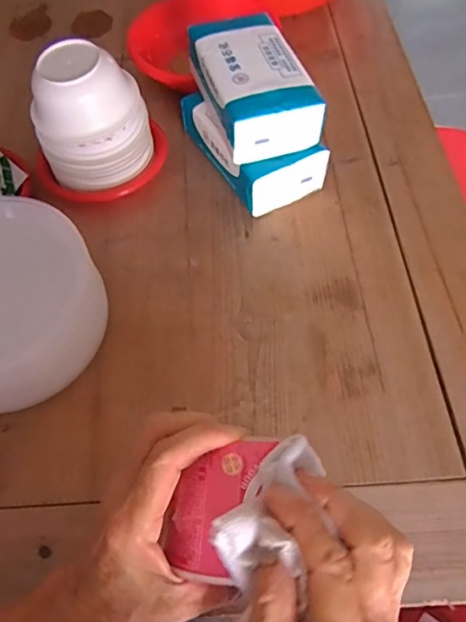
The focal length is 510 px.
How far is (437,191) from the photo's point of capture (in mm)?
549

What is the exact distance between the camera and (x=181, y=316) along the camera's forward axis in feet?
1.583

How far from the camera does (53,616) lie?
26.9cm

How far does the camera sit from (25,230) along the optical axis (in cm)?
44.0

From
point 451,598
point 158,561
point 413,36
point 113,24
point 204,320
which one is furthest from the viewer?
point 413,36

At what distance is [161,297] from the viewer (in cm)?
49.4

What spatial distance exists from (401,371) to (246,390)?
0.443ft

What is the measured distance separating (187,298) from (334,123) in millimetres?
297

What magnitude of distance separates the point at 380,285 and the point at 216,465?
0.287m

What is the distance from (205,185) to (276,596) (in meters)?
0.436

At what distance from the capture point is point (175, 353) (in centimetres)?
46.2

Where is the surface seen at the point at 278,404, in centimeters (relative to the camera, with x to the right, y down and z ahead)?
(3.9, 7.9, 43.5)

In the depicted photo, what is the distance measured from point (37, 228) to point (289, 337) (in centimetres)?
24.2

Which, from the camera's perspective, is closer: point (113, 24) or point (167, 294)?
point (167, 294)

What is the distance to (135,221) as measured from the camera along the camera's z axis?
0.550 meters

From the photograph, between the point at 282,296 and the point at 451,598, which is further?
the point at 282,296

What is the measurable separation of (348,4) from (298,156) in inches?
15.31

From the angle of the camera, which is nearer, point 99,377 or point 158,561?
point 158,561

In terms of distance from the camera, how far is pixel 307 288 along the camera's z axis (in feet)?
1.619

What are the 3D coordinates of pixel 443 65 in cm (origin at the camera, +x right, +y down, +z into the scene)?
(78.2, -91.1, 190.0)

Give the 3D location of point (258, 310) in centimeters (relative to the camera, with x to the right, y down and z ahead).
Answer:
(2.4, -0.1, 48.5)

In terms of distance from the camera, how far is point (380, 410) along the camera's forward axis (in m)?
0.429

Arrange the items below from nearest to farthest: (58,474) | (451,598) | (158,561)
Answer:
1. (158,561)
2. (451,598)
3. (58,474)
